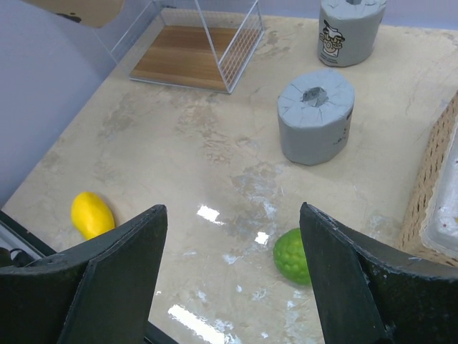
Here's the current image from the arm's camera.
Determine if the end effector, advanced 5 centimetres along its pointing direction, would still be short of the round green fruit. Yes.
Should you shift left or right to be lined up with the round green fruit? Right.
